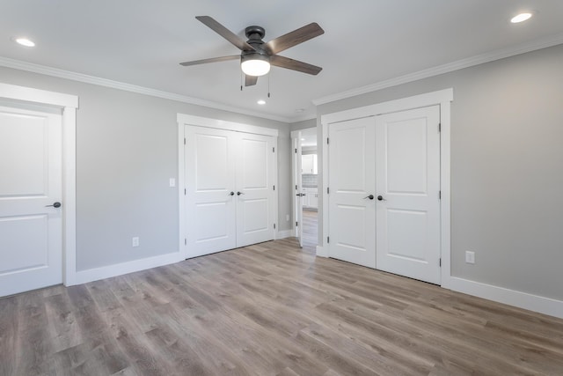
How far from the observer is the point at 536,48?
8.03 feet

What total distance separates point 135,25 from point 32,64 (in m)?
1.62

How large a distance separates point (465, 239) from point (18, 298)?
187 inches

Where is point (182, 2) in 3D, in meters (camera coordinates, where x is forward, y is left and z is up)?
(1.88, 0.70, 1.31)

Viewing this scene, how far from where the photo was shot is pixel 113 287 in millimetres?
3051

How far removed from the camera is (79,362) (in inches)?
70.8

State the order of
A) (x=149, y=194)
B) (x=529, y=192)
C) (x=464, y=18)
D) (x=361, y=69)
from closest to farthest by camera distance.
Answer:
(x=464, y=18), (x=529, y=192), (x=361, y=69), (x=149, y=194)

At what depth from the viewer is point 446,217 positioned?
298 centimetres

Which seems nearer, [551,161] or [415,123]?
[551,161]

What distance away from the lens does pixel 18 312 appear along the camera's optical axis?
248 cm

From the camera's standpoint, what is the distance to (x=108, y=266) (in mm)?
3354

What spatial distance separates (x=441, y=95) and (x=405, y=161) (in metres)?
0.82

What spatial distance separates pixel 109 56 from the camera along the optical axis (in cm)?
268

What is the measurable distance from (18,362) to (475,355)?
10.2 feet

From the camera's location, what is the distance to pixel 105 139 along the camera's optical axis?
332cm

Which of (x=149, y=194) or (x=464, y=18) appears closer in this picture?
(x=464, y=18)

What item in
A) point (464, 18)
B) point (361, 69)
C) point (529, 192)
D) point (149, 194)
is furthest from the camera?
point (149, 194)

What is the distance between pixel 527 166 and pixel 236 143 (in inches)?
152

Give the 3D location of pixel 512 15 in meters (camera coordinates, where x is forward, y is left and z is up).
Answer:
(2.03, -1.76, 1.31)

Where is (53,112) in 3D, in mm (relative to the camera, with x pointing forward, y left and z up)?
(3084, 2642, 876)

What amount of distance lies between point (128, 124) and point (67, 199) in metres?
1.15

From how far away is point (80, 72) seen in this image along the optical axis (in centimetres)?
305

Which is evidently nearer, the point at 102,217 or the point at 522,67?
the point at 522,67
